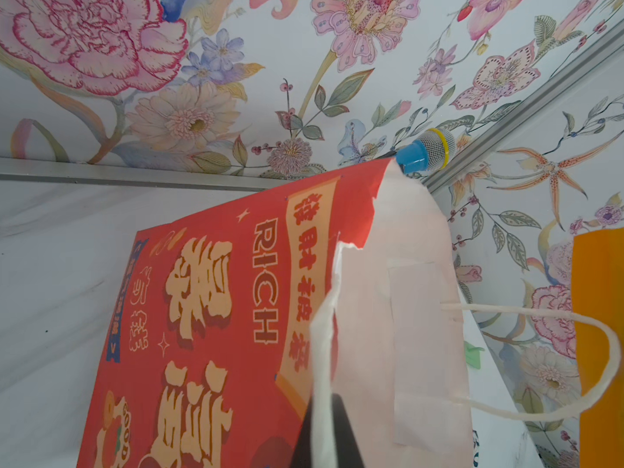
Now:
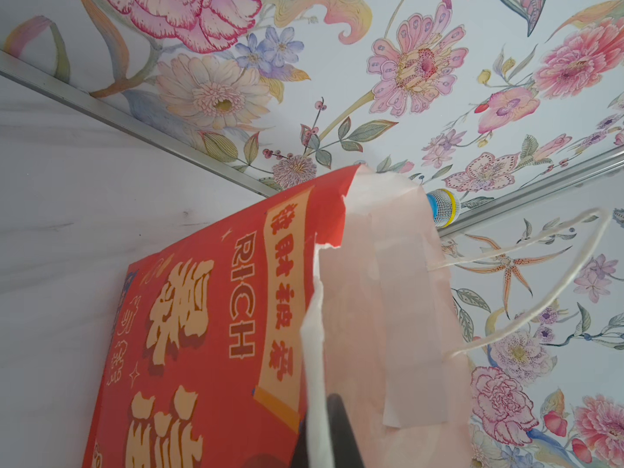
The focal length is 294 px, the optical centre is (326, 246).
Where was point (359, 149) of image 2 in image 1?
[345, 110]
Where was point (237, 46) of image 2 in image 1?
[183, 69]
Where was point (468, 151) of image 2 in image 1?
[469, 64]
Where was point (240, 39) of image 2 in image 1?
[183, 62]
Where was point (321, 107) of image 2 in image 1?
[288, 88]
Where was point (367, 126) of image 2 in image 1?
[342, 85]
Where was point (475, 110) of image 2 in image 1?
[458, 18]
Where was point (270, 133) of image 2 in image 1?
[250, 132]
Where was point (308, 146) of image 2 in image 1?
[292, 128]
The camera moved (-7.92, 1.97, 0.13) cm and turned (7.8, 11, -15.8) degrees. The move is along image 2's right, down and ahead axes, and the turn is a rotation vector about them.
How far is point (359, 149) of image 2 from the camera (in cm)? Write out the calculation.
In image 1: (345, 110)
Lens distortion: small, but non-square pixels can throw off triangulation
Depth by eye ≈ 54.0 cm
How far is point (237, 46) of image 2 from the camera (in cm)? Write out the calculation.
In image 1: (183, 69)
Lens distortion: small, but non-square pixels can throw off triangulation
Depth by eye ≈ 34.3 cm
